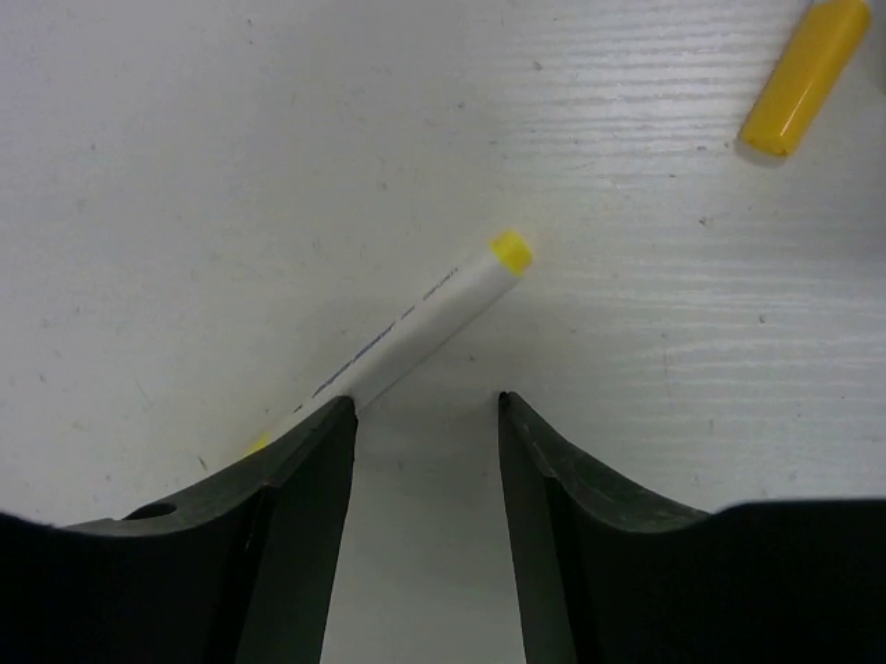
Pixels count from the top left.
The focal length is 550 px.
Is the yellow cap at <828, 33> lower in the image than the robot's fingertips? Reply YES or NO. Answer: NO
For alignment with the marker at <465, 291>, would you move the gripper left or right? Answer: right
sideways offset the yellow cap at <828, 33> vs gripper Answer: 8.7cm to the right
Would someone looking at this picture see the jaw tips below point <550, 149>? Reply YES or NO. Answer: YES
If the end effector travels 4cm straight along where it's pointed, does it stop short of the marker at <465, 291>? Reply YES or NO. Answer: NO
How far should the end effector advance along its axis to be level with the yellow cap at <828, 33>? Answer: 4.2cm
